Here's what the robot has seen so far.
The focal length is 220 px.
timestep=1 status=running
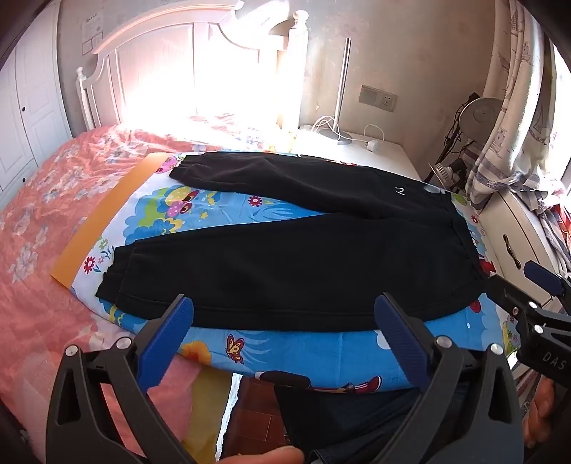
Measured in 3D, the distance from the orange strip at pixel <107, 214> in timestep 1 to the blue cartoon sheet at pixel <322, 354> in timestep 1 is 640 mm.
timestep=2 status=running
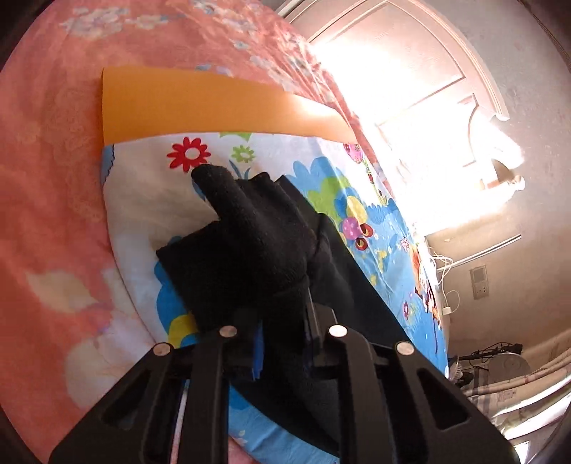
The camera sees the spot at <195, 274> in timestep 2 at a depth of 158 mm.
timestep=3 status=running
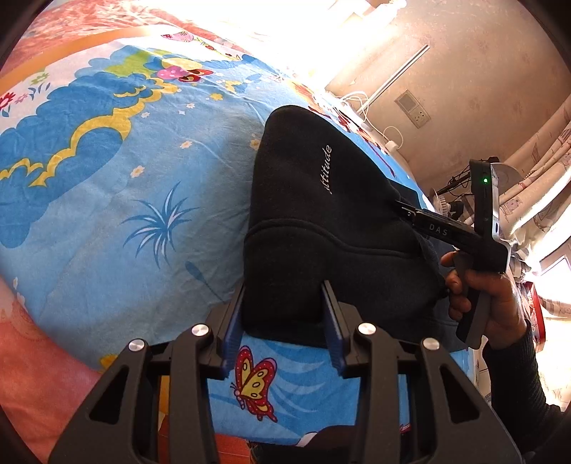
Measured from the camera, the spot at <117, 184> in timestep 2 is 141 mm away.
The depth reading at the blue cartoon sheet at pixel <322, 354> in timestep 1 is 296 mm.
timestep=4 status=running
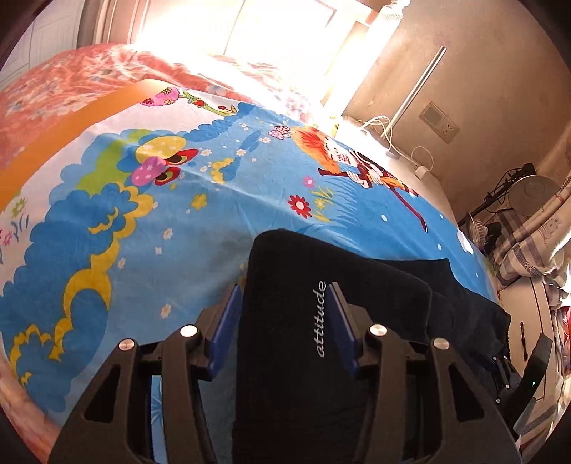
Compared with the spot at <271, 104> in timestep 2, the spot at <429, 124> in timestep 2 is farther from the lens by 370 mm.
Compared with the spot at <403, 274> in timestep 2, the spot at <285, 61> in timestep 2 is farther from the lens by 74 mm.
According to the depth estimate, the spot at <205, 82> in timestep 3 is 249 mm from the camera.
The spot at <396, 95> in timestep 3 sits 720 mm from the camera.
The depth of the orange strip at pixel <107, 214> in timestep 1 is 480 mm.
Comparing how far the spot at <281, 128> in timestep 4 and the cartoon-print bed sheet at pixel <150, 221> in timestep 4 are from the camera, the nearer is the cartoon-print bed sheet at pixel <150, 221> in timestep 4.
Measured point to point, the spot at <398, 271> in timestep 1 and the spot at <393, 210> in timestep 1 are 162 mm apart.
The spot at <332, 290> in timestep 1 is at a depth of 351 mm.
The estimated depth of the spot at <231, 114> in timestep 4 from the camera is 396 mm.
